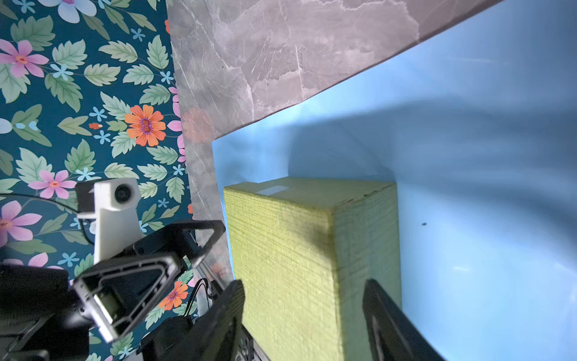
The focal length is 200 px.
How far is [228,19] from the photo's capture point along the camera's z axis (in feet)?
0.926

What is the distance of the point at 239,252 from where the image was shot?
0.174 meters

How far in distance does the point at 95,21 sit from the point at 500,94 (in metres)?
0.753

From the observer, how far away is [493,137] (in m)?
0.104

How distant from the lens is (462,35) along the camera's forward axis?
10.7cm

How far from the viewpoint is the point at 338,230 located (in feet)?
0.318

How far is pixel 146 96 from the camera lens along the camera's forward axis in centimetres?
55.3

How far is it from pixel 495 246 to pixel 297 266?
0.356 ft

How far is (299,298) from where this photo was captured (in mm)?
119

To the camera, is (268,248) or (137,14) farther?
(137,14)

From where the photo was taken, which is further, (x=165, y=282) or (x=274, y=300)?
(x=165, y=282)

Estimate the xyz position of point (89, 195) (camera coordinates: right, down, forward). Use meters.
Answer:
(-0.226, 0.021, 0.213)

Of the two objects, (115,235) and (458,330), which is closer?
(458,330)

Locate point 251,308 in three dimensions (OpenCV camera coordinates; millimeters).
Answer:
(-44, 108, 173)

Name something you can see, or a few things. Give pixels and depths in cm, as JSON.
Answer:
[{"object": "box", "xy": [287, 250], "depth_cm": 12.0}]

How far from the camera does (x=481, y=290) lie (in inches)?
4.59

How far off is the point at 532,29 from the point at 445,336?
16.9cm

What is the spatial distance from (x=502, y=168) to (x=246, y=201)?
0.505 ft
